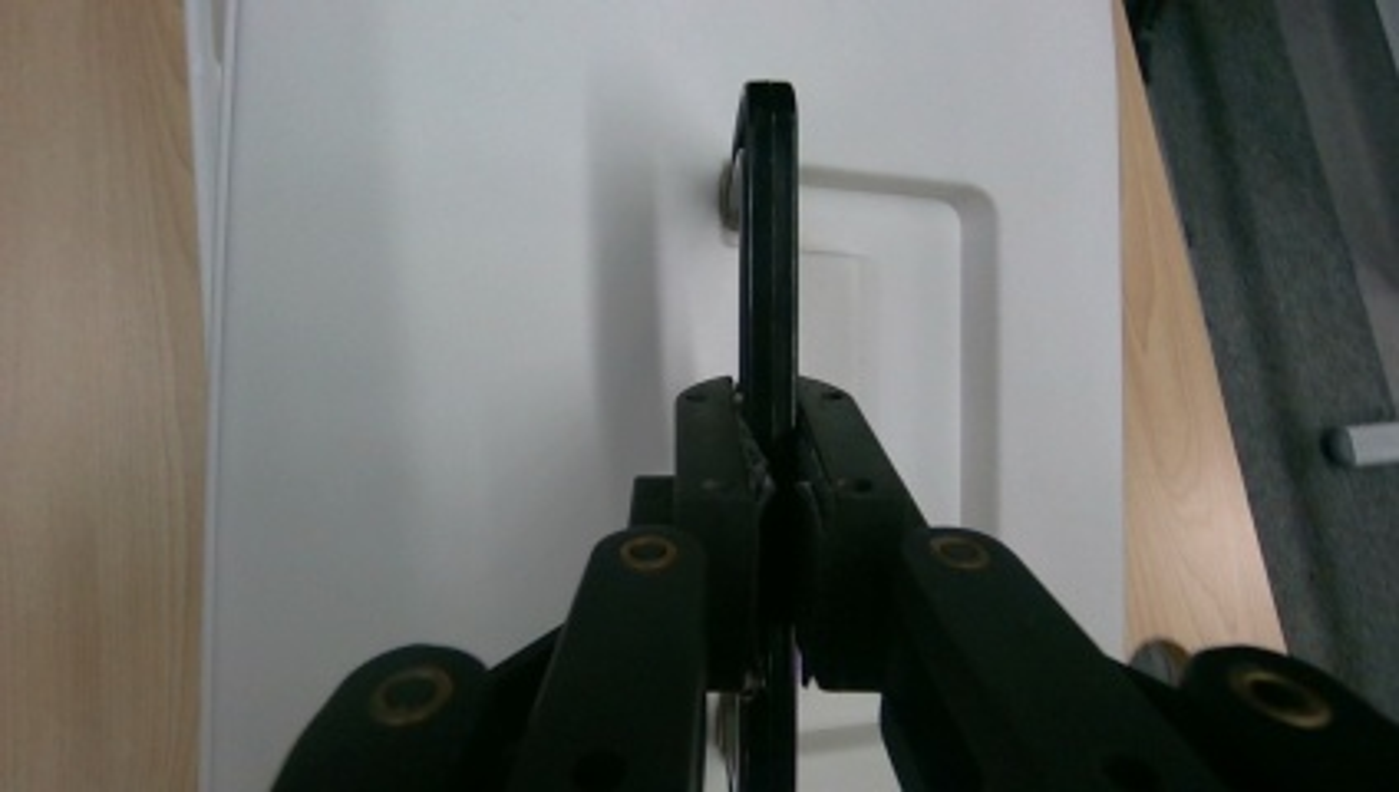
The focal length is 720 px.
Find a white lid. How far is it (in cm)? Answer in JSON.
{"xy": [463, 331], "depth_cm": 16.2}
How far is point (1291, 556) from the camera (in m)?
1.223
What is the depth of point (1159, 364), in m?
0.398
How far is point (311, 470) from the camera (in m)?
0.149
